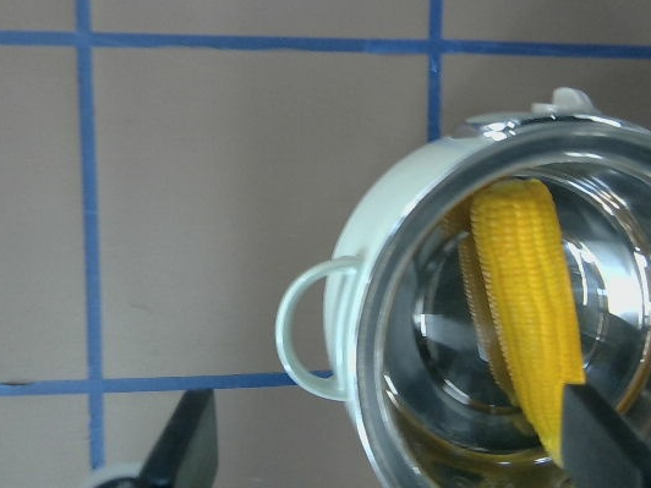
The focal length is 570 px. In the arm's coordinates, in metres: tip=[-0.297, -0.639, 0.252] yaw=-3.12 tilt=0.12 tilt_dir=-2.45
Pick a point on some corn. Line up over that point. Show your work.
Corn: at (514, 224)
Spot straight below the gripper: (341, 303)
Gap right in the image ≈ 0.102 m
Gap up in the image ≈ 0.036 m
Image right, in the arm's axes = (cos(yaw), sin(yaw)) = (cos(-3.12), sin(-3.12)) = (-1.000, -0.022)
Image up, in the arm's axes = (-sin(yaw), cos(yaw)) = (0.022, -1.000)
Move = gap right * image right + gap up * image up = 0.102 * (-1.000, -0.022) + 0.036 * (0.022, -1.000) = (-0.101, -0.038) m
Target = tip + move = (-0.297, -0.639) + (-0.101, -0.038) = (-0.398, -0.677) m
Distance to move = sqrt((-0.101)^2 + (-0.038)^2) = 0.108 m
Lined up to begin with (within 0.02 m)? 0.108 >= 0.02, so no
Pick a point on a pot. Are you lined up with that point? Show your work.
Pot: at (643, 207)
Spot straight below the gripper: (341, 303)
Gap right in the image ≈ 0.187 m
Gap up in the image ≈ 0.044 m
Image right, in the arm's axes = (cos(yaw), sin(yaw)) = (cos(-3.12), sin(-3.12)) = (-1.000, -0.022)
Image up, in the arm's axes = (-sin(yaw), cos(yaw)) = (0.022, -1.000)
Move = gap right * image right + gap up * image up = 0.187 * (-1.000, -0.022) + 0.044 * (0.022, -1.000) = (-0.186, -0.048) m
Target = tip + move = (-0.297, -0.639) + (-0.186, -0.048) = (-0.483, -0.687) m
Distance to move = sqrt((-0.186)^2 + (-0.048)^2) = 0.192 m
Lined up (within 0.02 m)? 0.192 >= 0.02, so no
